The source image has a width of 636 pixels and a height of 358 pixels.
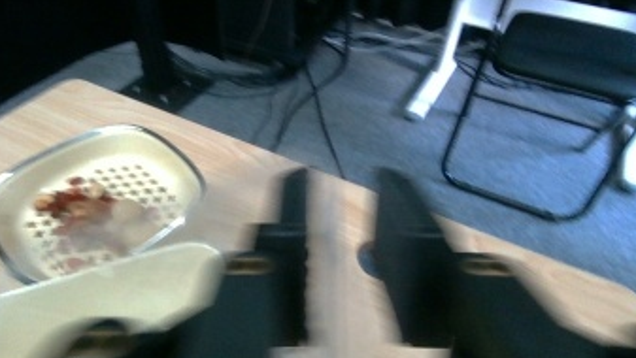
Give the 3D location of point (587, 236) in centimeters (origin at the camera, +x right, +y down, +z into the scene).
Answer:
(80.7, 17.3, 125.2)

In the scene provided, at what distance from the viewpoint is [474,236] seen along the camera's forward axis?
0.451m

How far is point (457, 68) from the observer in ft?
6.310

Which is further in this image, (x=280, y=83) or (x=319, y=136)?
(x=280, y=83)

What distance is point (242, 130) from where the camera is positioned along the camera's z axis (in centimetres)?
154.9

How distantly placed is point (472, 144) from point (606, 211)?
0.467 metres

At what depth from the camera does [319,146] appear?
1.502 metres

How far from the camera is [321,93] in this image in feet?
5.721

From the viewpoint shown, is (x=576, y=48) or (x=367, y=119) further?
(x=367, y=119)

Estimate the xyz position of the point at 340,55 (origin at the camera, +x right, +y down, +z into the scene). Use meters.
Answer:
(0.106, -0.590, 1.972)

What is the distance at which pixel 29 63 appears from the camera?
141.7 cm

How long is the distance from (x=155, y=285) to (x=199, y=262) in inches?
1.36

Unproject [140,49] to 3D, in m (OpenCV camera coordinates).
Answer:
(-0.690, -0.503, 1.565)

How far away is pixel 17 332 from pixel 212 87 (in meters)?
1.596

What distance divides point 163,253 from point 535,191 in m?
1.389

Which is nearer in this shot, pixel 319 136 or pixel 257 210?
pixel 257 210

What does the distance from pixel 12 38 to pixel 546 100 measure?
80.21 inches

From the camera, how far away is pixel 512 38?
115.4cm

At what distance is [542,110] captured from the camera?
5.601ft

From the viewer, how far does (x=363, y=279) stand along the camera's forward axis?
0.408m

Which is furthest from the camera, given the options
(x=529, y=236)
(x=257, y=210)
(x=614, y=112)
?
(x=614, y=112)

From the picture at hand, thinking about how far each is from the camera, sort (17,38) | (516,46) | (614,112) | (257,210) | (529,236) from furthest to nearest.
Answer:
(614,112), (17,38), (529,236), (516,46), (257,210)

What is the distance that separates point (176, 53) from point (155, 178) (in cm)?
173.6
